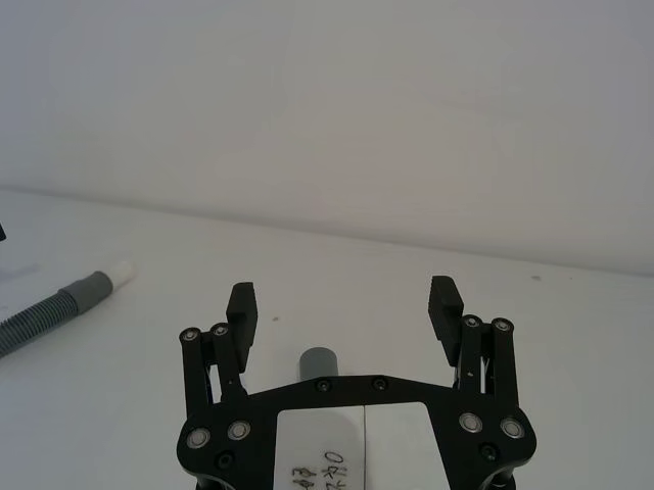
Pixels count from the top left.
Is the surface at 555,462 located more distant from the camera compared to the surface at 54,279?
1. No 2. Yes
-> 1
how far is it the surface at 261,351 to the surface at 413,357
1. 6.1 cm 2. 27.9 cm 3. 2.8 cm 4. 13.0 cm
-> 4
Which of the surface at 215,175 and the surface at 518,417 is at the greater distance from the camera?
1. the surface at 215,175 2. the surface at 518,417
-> 1
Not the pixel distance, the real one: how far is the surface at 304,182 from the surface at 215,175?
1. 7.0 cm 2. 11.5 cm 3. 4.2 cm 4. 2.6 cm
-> 2
